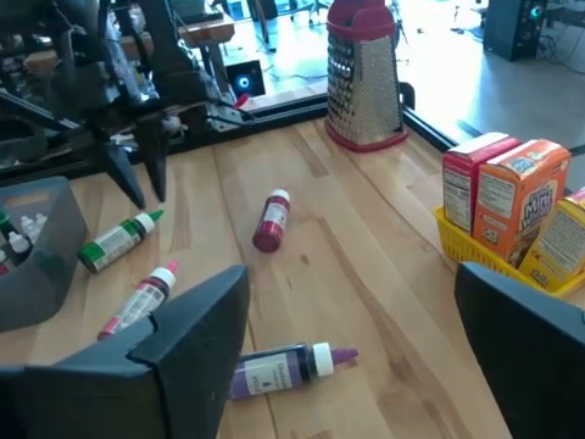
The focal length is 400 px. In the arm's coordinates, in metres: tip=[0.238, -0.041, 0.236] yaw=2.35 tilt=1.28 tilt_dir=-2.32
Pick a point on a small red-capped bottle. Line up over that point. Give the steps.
Small red-capped bottle: at (268, 237)
Where the gripper would land: below the image
Error right in the image ≈ -0.109 m
Error up in the image ≈ 0.291 m
Image right, in the arm's axes = (cos(yaw), sin(yaw)) = (cos(2.35), sin(2.35)) = (-0.703, 0.711)
Image up, in the arm's axes = (-sin(yaw), cos(yaw)) = (-0.711, -0.703)
Move = error right × image right + error up × image up = -0.109 × (-0.703, 0.711) + 0.291 × (-0.711, -0.703) = (-0.130, -0.282) m
New position = tip + move = (0.238, -0.041) + (-0.130, -0.282) = (0.108, -0.323) m
Length of the move = √((-0.130)² + (-0.282)²) = 0.311 m
Already lined up (within 0.02 m)? 0.311 ≥ 0.02, so no
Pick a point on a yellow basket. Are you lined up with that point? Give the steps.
Yellow basket: at (463, 249)
Where the gripper would land: below the image
Error right in the image ≈ 0.108 m
Error up in the image ≈ 0.239 m
Image right, in the arm's axes = (cos(yaw), sin(yaw)) = (cos(2.35), sin(2.35)) = (-0.703, 0.711)
Image up, in the arm's axes = (-sin(yaw), cos(yaw)) = (-0.711, -0.703)
Move = error right × image right + error up × image up = 0.108 × (-0.703, 0.711) + 0.239 × (-0.711, -0.703) = (-0.246, -0.091) m
New position = tip + move = (0.238, -0.041) + (-0.246, -0.091) = (-0.008, -0.132) m
Length of the move = √((-0.246)² + (-0.091)²) = 0.262 m
Lined up (within 0.02 m)? 0.262 ≥ 0.02, so no
